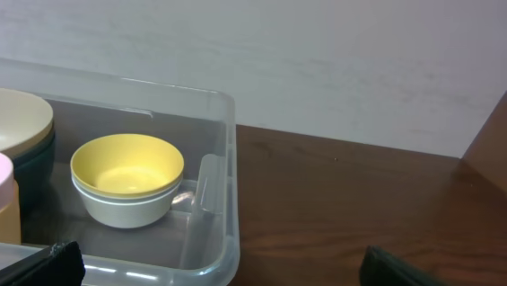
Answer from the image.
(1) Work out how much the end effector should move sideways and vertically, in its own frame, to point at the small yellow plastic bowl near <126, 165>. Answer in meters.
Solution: 0.112 m left and 0.082 m down
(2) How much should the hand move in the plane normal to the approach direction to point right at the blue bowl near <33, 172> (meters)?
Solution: 0.182 m left and 0.058 m down
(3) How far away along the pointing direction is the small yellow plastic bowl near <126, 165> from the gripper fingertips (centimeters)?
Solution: 24.7 cm
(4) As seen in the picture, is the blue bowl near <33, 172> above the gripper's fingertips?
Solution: yes
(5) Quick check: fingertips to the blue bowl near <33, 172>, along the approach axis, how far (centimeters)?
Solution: 18.2 cm
